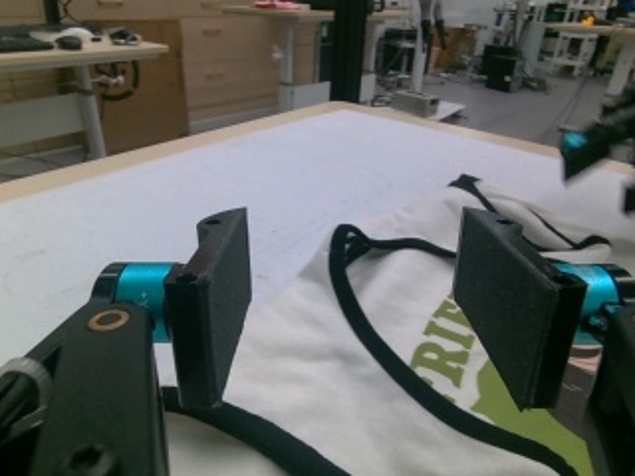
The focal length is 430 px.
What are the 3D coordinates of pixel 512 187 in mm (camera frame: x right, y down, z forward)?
(184, -48, 406)

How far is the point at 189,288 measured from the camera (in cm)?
7.1

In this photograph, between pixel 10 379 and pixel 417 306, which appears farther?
pixel 417 306

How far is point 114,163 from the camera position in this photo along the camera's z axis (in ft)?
1.348

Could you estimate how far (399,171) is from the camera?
16.88 inches

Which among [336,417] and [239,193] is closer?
[336,417]

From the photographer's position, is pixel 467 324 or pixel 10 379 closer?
pixel 10 379

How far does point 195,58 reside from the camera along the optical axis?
8.760 feet

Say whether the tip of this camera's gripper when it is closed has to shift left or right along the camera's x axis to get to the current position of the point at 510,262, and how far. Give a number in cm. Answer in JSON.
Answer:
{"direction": "right", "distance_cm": 2.7}

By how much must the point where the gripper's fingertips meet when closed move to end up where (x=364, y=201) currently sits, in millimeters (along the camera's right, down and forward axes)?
(29, -33, 250)

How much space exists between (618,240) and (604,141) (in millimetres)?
88

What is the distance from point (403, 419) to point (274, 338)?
0.226 feet

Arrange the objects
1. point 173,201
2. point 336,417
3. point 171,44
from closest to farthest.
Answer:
point 336,417, point 173,201, point 171,44

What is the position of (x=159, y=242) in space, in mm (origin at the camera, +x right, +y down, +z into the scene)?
(-106, 3, 288)

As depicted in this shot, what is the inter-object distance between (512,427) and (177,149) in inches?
15.65

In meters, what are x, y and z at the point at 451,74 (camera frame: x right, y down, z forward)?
(1.493, -1.828, 4.798)

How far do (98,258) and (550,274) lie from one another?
0.264 m

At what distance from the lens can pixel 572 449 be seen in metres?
0.166

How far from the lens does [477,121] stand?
3248 mm

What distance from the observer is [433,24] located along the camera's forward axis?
10.134 feet

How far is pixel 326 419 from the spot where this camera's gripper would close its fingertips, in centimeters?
9.7

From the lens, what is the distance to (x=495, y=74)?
4518 millimetres

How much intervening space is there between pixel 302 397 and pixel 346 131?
409 mm

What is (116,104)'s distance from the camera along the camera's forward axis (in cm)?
208.0

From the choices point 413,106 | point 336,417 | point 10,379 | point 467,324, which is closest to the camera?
point 10,379

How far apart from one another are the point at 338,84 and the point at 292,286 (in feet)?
4.356

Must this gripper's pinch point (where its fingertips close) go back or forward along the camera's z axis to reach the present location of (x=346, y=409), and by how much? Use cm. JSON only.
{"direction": "forward", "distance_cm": 6.9}
